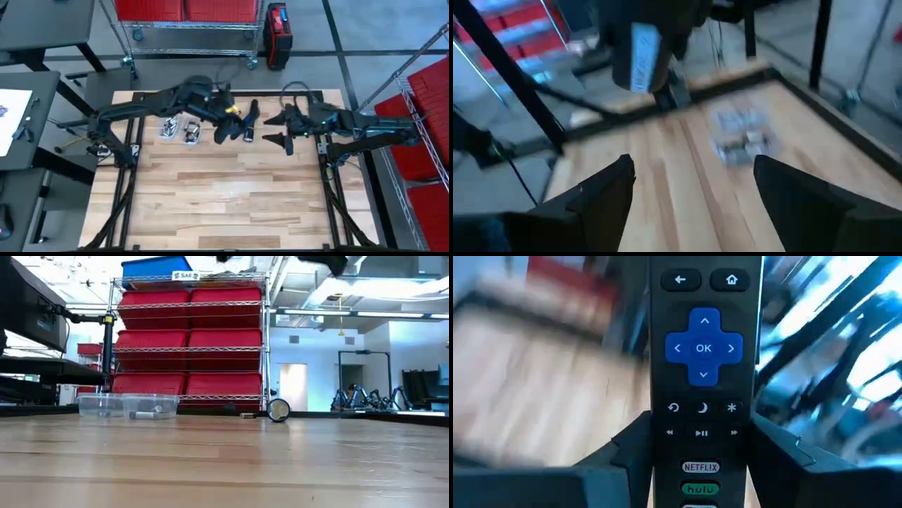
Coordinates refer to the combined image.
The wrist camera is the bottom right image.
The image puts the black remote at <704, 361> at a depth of 82 mm.
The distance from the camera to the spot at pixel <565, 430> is 433 mm.
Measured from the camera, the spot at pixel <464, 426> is 364 mm away.
